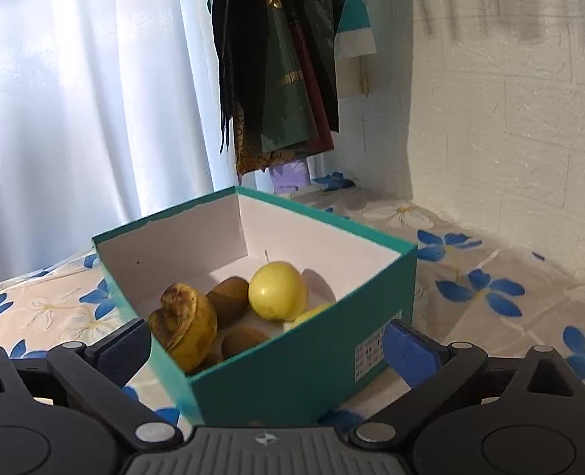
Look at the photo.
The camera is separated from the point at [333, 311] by 0.238 metres.
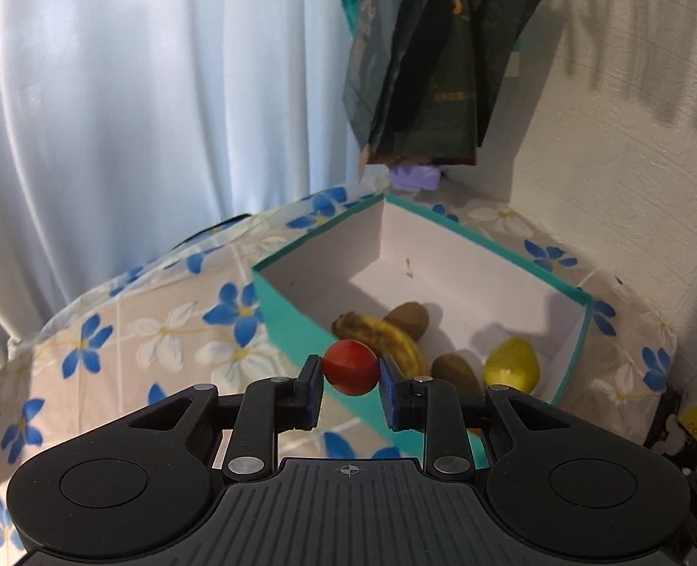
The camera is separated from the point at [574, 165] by 0.458 metres.
